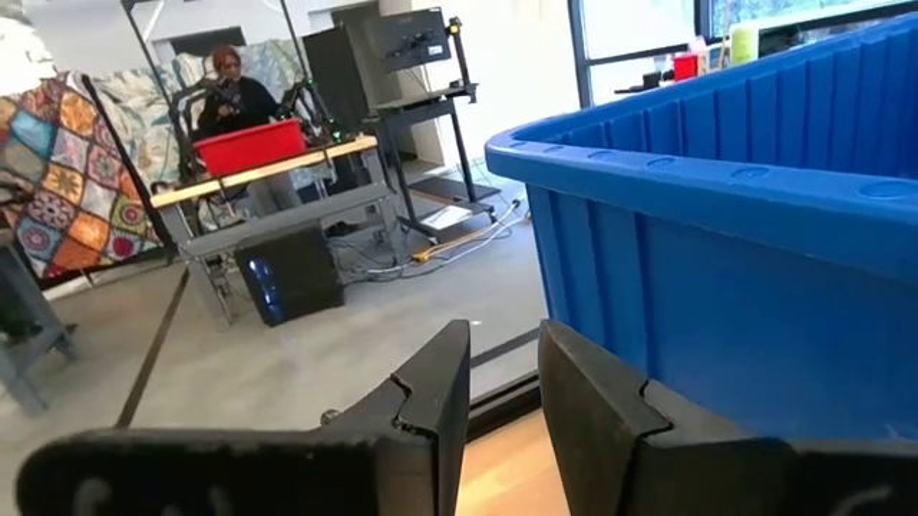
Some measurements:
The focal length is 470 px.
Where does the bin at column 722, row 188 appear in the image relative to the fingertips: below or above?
The bin at column 722, row 188 appears above the fingertips in the image.
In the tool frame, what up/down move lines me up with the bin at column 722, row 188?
You'd move 3.3 centimeters up.
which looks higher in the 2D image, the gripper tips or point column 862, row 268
In the 2D image, point column 862, row 268 appears higher than the gripper tips.
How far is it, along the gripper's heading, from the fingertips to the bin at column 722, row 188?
I'd say 2.0 centimeters.
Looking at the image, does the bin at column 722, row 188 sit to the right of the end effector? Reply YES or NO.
YES.
